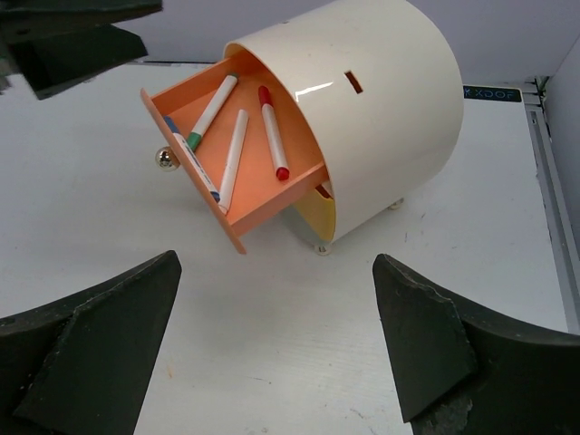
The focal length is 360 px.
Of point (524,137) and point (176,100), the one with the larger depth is point (524,137).
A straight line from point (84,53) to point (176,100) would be 16.0 cm long.
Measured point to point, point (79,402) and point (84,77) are 22.8 cm apart.
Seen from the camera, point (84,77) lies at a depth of 23.6 cm.
